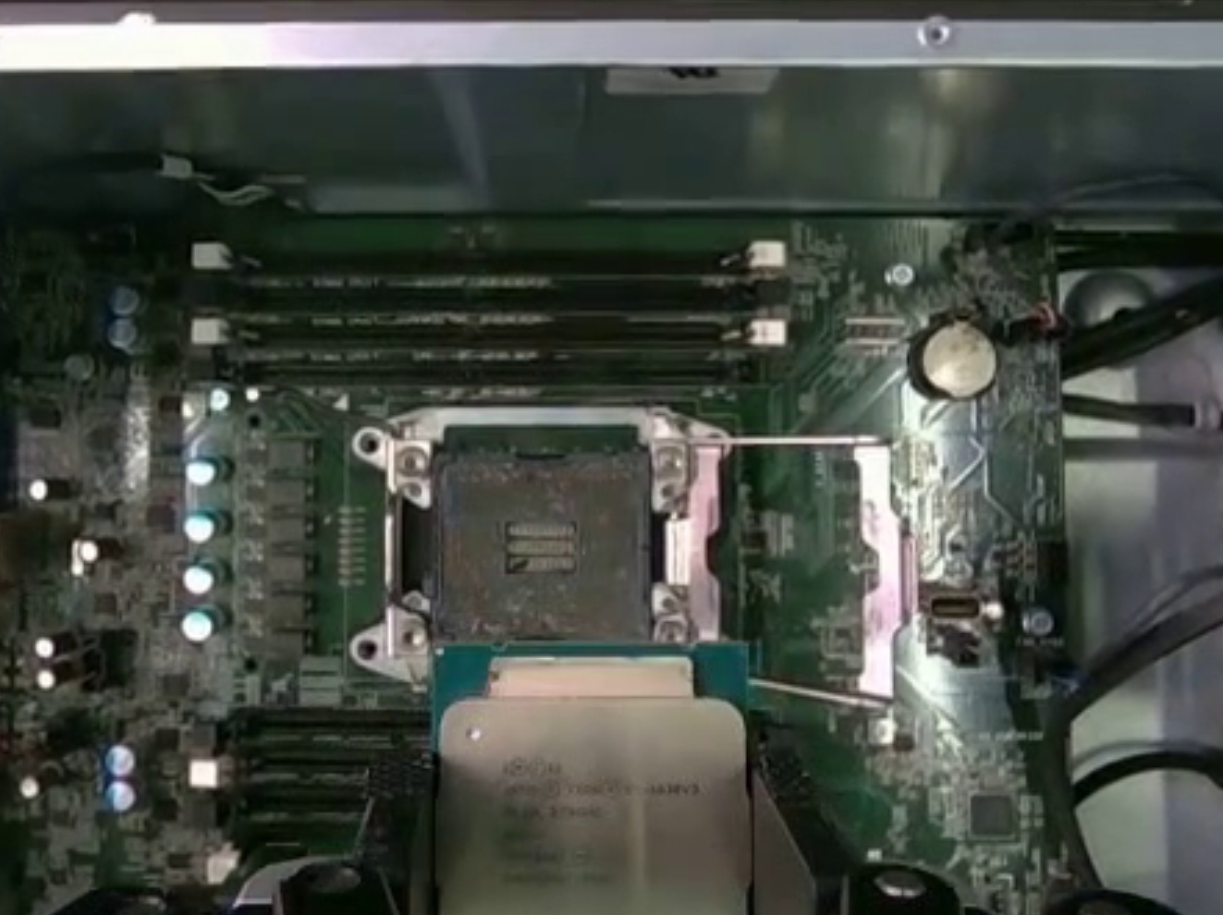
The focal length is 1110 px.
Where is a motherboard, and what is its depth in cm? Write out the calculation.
Position in the image: (289, 453)
Edge pixels: (5, 554), (1064, 566)
Size in pixels = √((1064 - 5)² + (566 - 554)²) = 1059 px
Physical size ≈ 28.2 cm
Depth = focal length · physical size / size in pixels = 1110 · 28.2 / 1059 = 29.6 cm
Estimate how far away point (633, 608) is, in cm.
29.2
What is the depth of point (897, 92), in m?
0.200
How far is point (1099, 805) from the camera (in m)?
0.305
